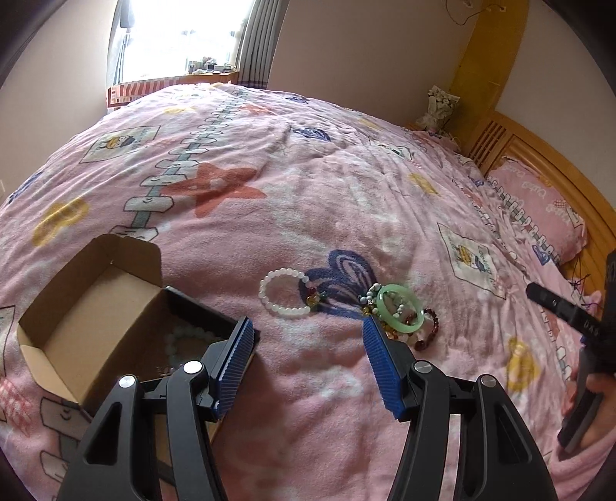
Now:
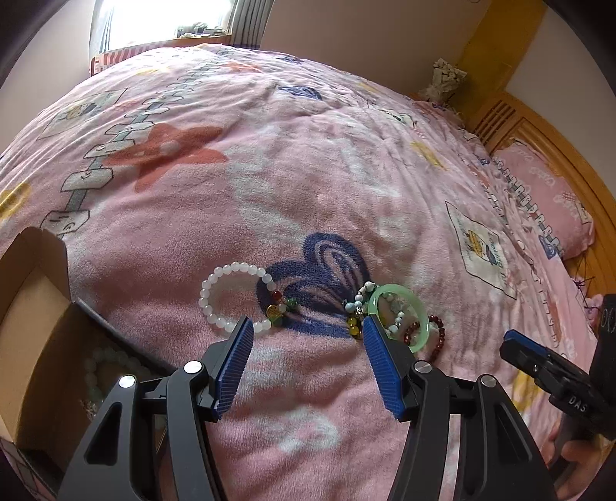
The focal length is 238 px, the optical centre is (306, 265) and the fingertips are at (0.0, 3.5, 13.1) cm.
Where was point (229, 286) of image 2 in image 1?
[279, 284]
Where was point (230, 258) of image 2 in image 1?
[278, 265]
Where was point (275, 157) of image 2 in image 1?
[300, 194]
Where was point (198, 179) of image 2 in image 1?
[247, 210]
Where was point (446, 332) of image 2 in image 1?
[439, 321]
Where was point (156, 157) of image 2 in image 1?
[208, 191]
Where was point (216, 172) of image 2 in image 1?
[260, 206]
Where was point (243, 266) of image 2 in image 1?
[288, 271]
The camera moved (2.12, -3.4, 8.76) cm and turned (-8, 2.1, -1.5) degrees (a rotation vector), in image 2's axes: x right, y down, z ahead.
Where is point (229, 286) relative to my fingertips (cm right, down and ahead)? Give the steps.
Match in image 1: (279, 284)
Lens distortion: too large to triangulate
Depth: about 18.4 cm
Right of the camera: about -6.2 cm
Down from the camera: about 1.7 cm
Offset = (right, down, depth) - fingertips = (-6.2, 1.7, 18.4) - (0.0, 3.5, 13.1) = (-6.2, -1.8, 5.3) cm
Between the fingers? no
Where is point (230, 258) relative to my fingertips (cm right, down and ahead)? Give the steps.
Match in image 1: (278, 265)
Lens distortion: too large to triangulate
Depth: about 19.4 cm
Right of the camera: about -6.4 cm
Down from the camera: about -0.6 cm
Offset = (right, down, depth) - fingertips = (-6.4, -0.6, 19.4) - (0.0, 3.5, 13.1) = (-6.4, -4.1, 6.3) cm
Between the fingers? no
